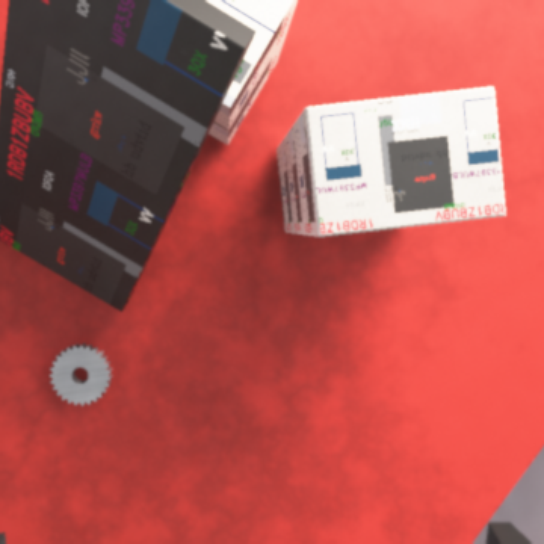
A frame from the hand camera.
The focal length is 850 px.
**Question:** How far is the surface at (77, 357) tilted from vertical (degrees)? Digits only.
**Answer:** 88

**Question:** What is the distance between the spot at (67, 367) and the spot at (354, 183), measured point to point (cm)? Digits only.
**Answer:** 22.4

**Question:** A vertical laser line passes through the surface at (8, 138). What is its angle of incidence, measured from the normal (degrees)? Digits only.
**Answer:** 57

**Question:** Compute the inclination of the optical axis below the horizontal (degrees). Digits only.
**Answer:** 85

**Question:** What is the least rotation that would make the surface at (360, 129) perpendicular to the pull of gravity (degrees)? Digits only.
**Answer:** 0

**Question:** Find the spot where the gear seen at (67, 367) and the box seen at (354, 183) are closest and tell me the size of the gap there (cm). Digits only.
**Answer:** 12.0

